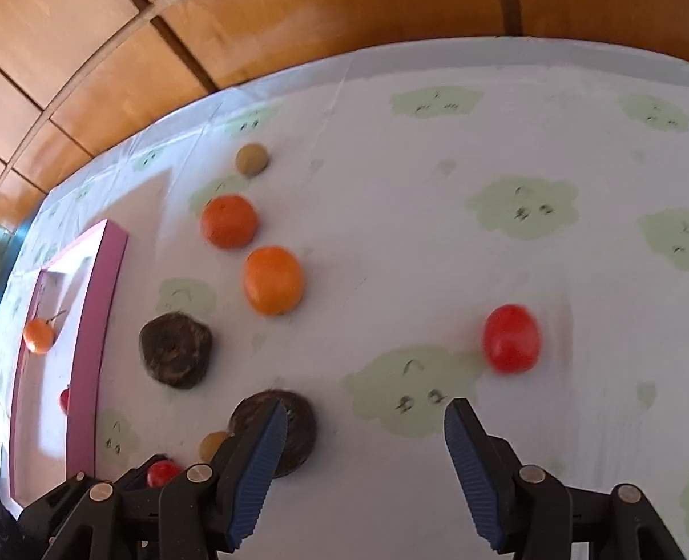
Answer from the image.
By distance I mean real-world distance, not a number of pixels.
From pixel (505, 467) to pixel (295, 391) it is 128 mm.
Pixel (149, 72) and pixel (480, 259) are 503 mm apart.
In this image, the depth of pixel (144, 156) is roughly 392 mm.
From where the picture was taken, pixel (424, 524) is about 126 mm away.
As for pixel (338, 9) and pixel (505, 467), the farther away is pixel (338, 9).
